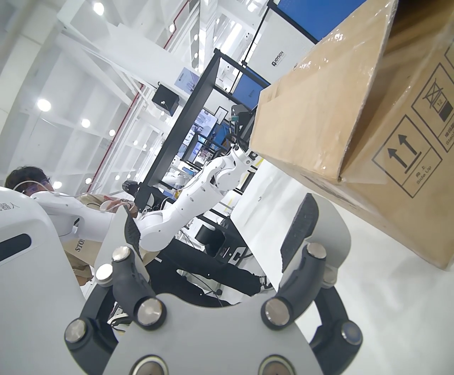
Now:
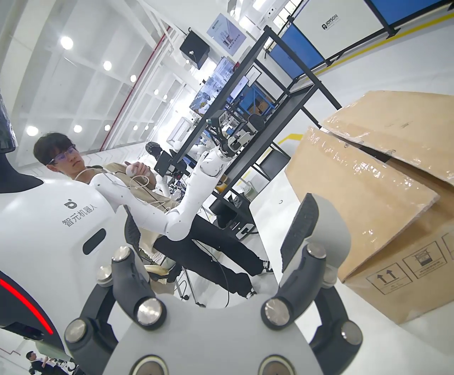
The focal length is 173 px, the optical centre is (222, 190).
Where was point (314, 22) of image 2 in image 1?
[264, 61]
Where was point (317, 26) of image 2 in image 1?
[268, 64]
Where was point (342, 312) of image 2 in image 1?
on the gripper
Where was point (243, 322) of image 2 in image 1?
on the gripper
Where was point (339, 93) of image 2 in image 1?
hidden
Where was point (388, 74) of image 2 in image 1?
hidden
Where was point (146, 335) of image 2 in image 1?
on the gripper
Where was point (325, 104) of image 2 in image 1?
hidden
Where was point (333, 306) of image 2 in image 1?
on the gripper
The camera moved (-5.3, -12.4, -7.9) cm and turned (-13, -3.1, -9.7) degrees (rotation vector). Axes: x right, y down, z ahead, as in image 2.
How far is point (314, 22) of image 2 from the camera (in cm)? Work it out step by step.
Match in image 1: (264, 61)
Lens distortion: too large to triangulate
Estimated depth ≈ 251.3 cm
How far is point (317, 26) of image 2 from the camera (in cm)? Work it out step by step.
Match in image 1: (268, 64)
Lens distortion: too large to triangulate
Estimated depth ≈ 253.1 cm
